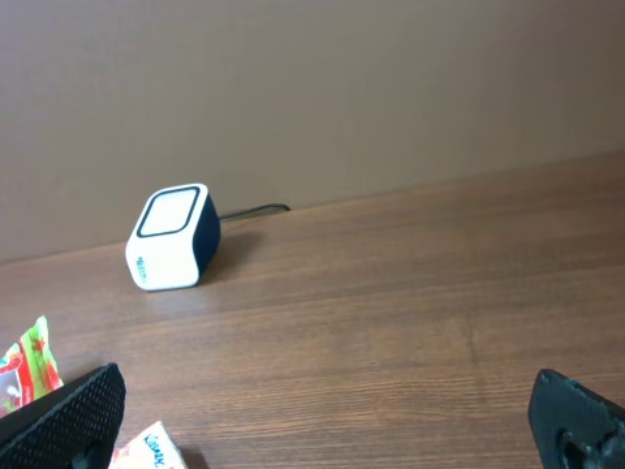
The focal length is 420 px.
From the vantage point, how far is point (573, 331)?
31.0 cm

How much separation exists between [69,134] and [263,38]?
0.315m

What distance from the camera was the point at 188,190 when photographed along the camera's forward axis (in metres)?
0.552

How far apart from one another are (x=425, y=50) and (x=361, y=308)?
33.1cm

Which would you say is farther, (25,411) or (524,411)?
(524,411)

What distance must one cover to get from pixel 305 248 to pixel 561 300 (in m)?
0.284

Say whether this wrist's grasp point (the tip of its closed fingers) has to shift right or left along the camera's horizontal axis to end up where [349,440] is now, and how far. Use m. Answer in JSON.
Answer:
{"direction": "right", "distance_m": 0.022}

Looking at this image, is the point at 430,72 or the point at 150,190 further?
the point at 150,190

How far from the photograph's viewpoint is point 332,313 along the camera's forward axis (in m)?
0.399

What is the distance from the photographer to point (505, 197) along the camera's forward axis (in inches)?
20.25

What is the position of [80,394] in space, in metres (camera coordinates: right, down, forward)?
(-0.044, 0.030, 0.080)

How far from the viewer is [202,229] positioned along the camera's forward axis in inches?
20.54

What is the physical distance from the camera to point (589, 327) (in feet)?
1.012

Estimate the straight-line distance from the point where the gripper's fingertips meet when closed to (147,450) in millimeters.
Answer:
230

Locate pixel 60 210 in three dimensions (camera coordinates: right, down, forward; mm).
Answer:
(-395, -38, 674)

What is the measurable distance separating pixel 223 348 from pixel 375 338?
14.2cm

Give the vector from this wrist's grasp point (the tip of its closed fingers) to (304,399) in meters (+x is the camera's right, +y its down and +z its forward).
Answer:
(-0.009, 0.089, 0.223)

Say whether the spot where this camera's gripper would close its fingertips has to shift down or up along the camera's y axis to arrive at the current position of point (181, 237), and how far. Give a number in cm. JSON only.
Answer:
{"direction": "up", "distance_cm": 3.1}

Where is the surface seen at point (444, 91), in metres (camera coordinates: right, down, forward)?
(0.170, -0.183, 0.535)

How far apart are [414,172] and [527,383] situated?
14.33 inches

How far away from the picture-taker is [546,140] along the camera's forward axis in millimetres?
553

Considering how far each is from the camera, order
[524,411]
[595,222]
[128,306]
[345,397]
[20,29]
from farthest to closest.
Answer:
[20,29] > [128,306] > [595,222] > [345,397] > [524,411]

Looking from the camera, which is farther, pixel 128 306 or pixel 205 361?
pixel 128 306

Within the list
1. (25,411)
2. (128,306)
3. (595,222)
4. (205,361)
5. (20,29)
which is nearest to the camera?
(25,411)

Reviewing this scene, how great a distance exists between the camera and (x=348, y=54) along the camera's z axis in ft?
1.718

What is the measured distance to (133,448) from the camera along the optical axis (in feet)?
0.890

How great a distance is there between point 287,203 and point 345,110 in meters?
0.163
